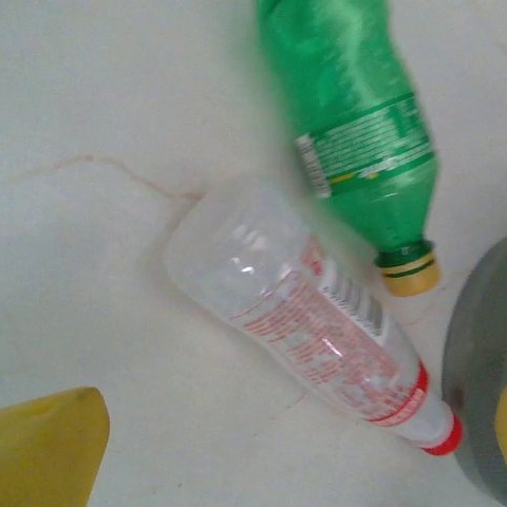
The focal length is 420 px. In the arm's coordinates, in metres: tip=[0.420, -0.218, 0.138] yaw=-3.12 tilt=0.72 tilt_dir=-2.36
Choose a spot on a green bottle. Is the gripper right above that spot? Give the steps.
Green bottle: at (362, 127)
Spot straight below the gripper: (170, 335)
Offset right in the picture ~ 0.066 m
Offset up in the picture ~ 0.090 m
Picture right, in the arm's axes = (cos(yaw), sin(yaw)) = (cos(-3.12), sin(-3.12)) = (-1.000, -0.022)
Picture up, in the arm's axes = (-sin(yaw), cos(yaw)) = (0.022, -1.000)
Move = offset right * picture right + offset up * picture up = 0.066 * (-1.000, -0.022) + 0.090 * (0.022, -1.000) = (-0.064, -0.091) m
Target = tip + move = (0.420, -0.218) + (-0.064, -0.091) = (0.356, -0.309) m
Distance to move = sqrt((-0.064)**2 + (-0.091)**2) = 0.111 m
Lined up (within 0.02 m)? 0.111 >= 0.02, so no
